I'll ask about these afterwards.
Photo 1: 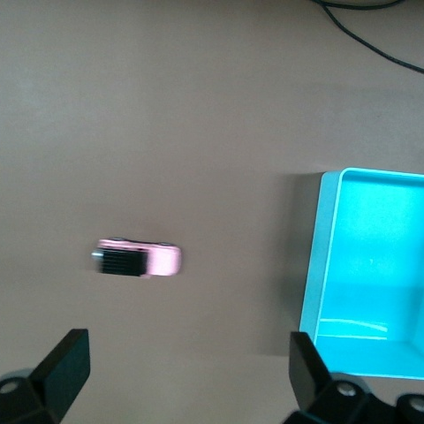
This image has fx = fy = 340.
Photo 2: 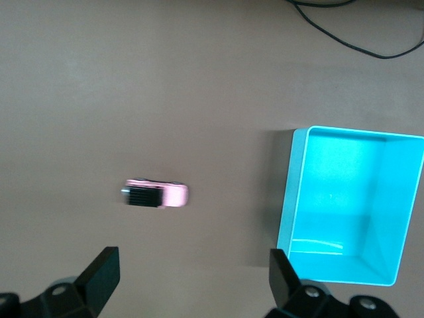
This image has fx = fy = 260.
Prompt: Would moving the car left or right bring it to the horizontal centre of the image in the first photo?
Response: right

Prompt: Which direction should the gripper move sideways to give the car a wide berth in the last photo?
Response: right

